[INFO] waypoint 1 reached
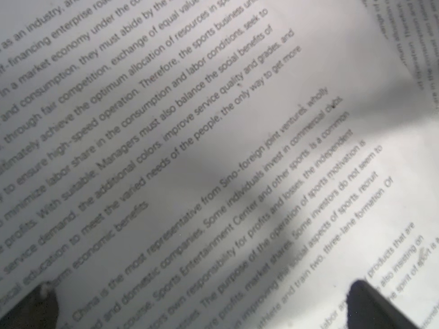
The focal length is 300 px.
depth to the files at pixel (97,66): 4.1 inches
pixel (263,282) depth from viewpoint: 4.7 inches
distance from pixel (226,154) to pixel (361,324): 2.5 inches
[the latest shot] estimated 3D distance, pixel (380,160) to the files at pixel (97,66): 4.7 inches
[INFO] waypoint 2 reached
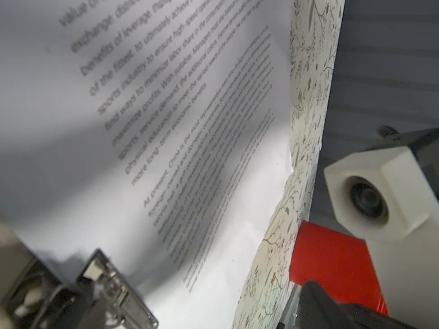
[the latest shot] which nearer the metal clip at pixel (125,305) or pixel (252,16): The metal clip at pixel (125,305)
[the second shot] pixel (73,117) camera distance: 3.2 inches
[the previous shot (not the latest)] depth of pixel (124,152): 4.2 inches
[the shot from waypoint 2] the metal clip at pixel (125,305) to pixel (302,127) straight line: 13.5 inches
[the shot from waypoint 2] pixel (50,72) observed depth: 2.8 inches
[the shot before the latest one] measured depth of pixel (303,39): 4.9 inches
